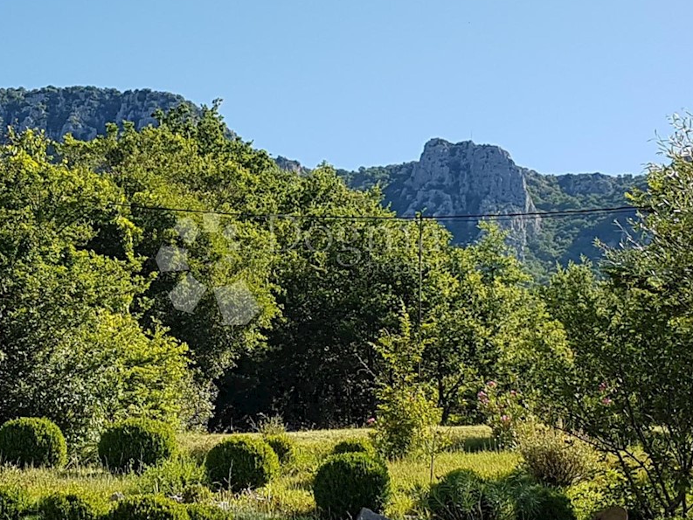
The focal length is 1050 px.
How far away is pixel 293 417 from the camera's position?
25196mm

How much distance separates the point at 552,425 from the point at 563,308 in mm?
2361

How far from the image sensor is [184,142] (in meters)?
31.5

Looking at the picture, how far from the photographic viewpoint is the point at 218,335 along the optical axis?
921 inches

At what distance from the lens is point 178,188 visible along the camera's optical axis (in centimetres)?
2872

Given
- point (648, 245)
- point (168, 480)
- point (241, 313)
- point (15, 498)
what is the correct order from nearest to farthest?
point (15, 498)
point (168, 480)
point (648, 245)
point (241, 313)

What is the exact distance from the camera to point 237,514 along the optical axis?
9358mm

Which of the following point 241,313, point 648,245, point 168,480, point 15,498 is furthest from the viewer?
point 241,313

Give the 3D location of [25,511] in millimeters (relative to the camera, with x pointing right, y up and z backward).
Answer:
(-2553, -2004, -8264)

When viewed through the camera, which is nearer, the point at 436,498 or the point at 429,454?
the point at 436,498

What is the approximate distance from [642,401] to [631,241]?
190 inches

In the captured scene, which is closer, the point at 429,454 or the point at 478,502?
the point at 478,502

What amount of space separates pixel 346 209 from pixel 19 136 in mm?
9220

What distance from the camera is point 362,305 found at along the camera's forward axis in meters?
24.9

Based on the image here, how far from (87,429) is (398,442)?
195 inches

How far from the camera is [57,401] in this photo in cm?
1524

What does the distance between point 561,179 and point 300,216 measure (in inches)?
1674

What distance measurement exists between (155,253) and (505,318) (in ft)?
27.3

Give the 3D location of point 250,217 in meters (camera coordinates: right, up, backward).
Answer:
(-2.52, 1.12, -27.41)

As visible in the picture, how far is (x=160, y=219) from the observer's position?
25.1 metres

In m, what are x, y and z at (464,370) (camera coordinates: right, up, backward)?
(2.52, -2.36, -22.49)

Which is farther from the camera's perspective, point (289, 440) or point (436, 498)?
point (289, 440)

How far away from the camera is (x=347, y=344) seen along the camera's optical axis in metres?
25.0
